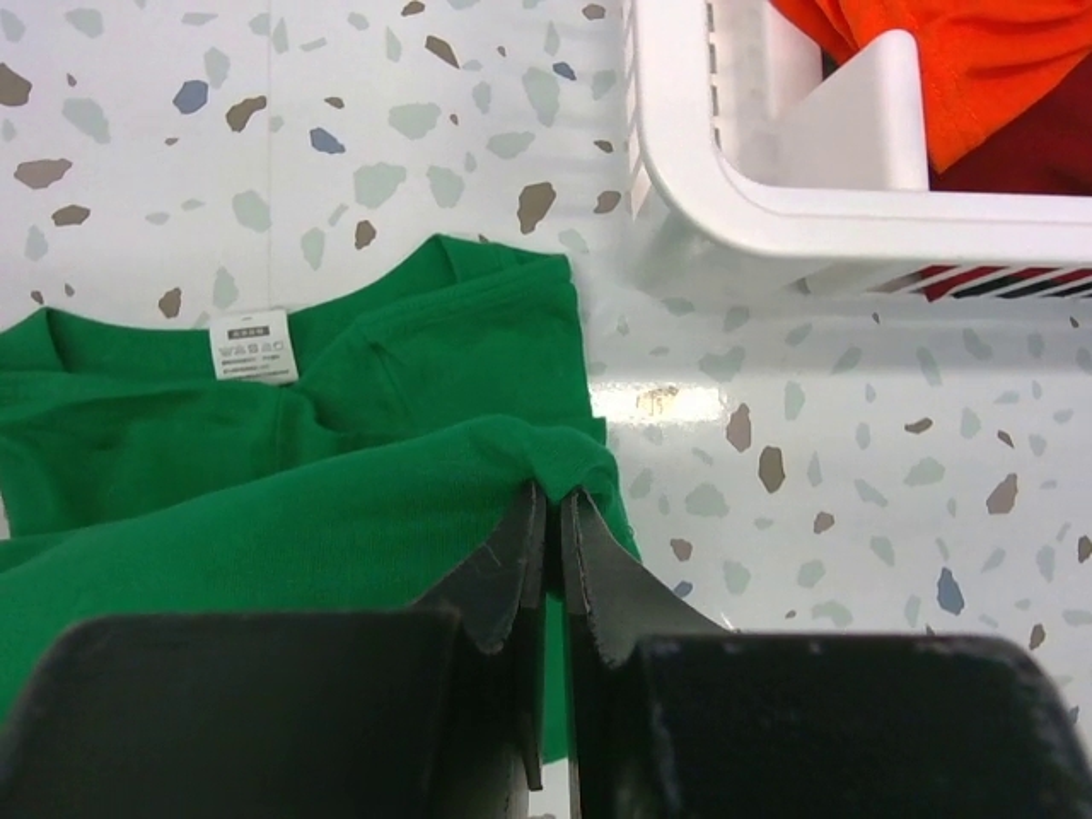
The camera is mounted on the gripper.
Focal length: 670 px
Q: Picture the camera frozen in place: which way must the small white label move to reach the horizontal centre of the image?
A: right
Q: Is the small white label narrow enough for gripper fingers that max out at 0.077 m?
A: yep
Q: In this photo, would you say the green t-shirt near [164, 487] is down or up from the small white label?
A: down
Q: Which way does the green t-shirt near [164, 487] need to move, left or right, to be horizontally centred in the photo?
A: right
